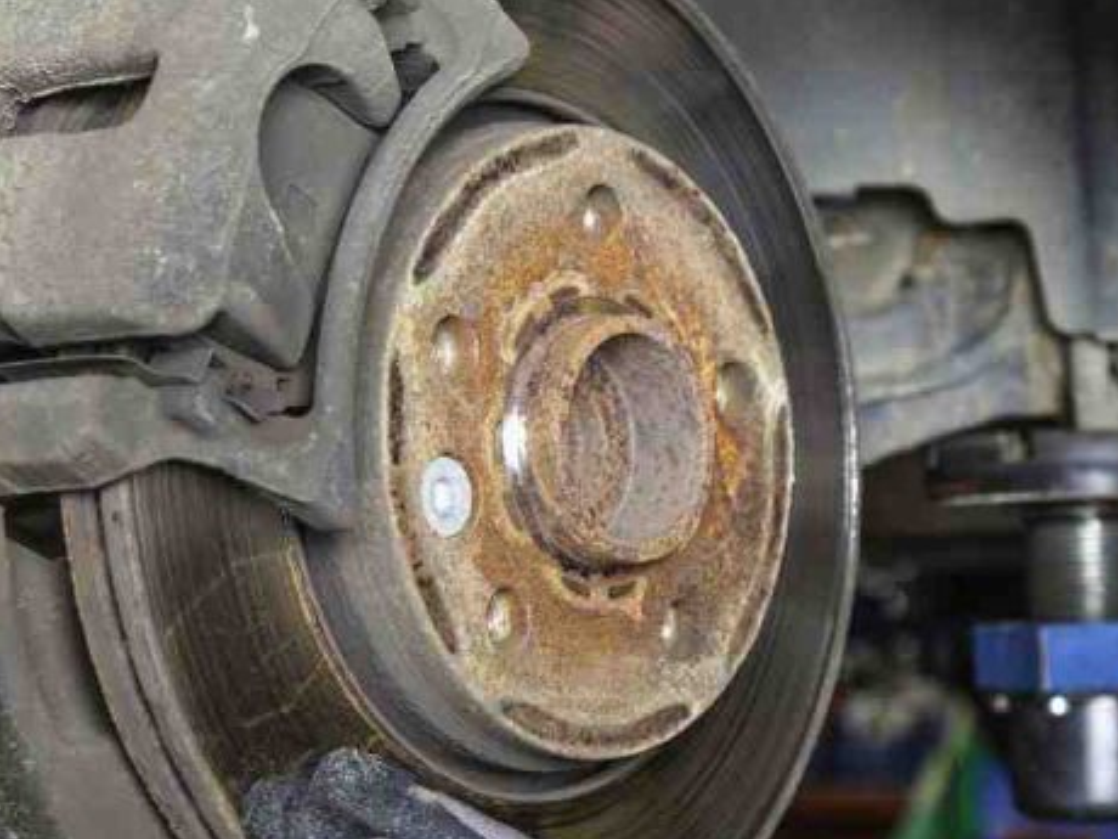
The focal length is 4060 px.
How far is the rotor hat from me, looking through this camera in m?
1.086
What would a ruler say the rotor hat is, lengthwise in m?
0.168
